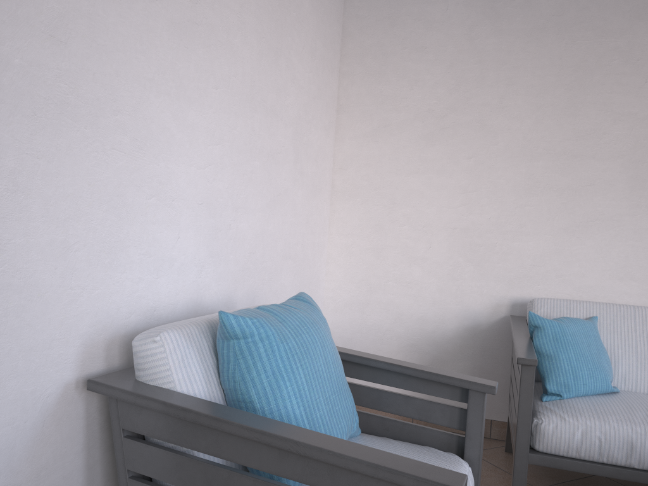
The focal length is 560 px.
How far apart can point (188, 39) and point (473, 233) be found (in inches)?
71.8

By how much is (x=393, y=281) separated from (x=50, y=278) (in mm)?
2090

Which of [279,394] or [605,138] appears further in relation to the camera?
[605,138]

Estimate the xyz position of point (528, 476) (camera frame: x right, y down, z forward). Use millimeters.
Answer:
(891, 1018, 2443)

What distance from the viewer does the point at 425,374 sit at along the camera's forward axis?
66.1 inches

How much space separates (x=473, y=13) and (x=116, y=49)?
7.09 ft

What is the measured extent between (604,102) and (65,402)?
265 cm

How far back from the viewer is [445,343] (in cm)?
295

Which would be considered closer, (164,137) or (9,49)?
(9,49)

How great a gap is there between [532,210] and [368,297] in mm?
957

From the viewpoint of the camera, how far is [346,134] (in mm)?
3092

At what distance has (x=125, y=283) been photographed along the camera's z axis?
4.60 feet

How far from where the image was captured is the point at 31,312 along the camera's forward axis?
1118mm

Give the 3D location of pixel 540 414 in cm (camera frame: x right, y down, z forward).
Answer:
(81, 64, 210)

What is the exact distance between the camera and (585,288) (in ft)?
9.04

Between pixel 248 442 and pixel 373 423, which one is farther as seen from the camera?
pixel 373 423

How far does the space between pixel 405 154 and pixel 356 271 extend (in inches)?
26.8

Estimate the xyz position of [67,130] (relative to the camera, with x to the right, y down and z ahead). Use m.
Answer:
(-0.54, -0.24, 1.17)

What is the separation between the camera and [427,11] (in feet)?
9.74

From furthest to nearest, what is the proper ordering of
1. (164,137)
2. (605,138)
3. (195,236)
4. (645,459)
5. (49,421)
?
(605,138)
(645,459)
(195,236)
(164,137)
(49,421)

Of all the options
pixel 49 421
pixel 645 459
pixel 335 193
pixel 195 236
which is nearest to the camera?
pixel 49 421

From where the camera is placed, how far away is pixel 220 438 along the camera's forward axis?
112cm

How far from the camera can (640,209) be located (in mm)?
2687
